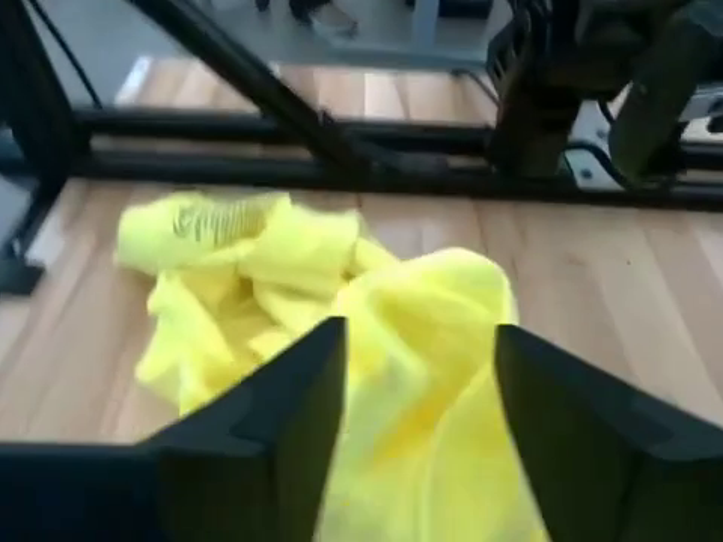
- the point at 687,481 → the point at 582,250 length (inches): 13.7
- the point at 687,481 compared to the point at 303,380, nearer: point at 687,481
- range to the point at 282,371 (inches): 3.1
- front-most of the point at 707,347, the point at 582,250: point at 707,347
